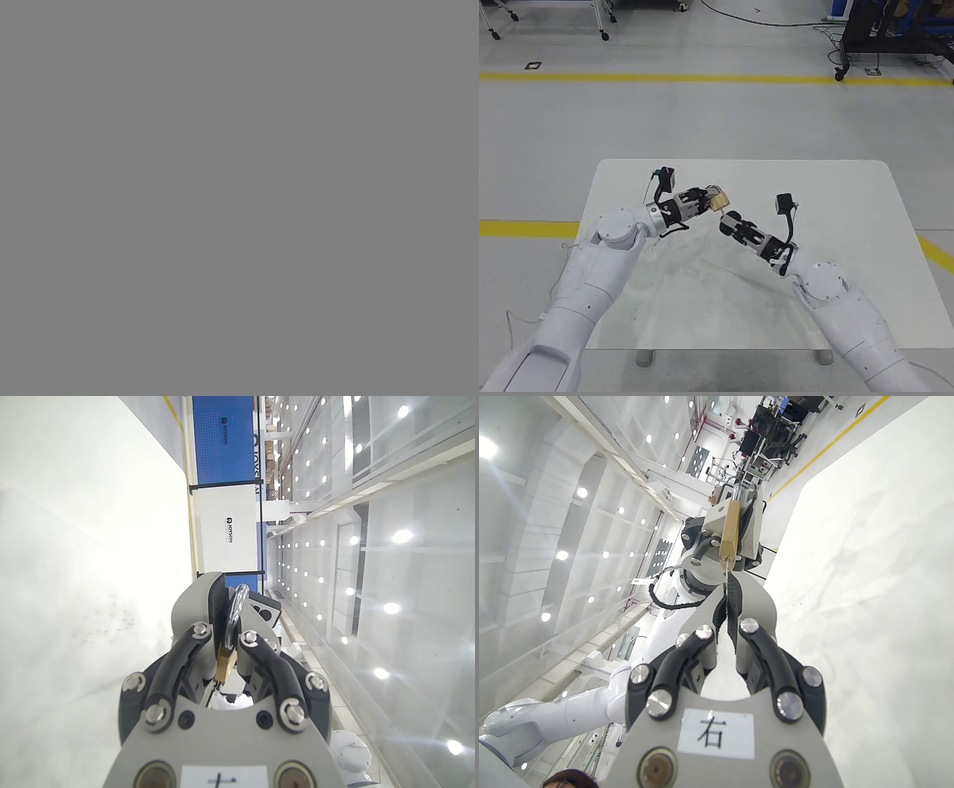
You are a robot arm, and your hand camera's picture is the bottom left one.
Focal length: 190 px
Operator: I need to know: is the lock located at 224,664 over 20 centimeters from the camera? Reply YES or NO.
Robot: NO
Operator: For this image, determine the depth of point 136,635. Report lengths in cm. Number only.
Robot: 33.0
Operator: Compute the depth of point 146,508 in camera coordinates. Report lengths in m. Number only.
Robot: 0.357
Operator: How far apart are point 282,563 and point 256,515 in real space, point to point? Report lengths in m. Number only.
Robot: 4.611
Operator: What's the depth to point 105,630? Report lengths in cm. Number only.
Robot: 25.0
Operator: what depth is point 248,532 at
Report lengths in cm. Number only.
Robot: 296.3
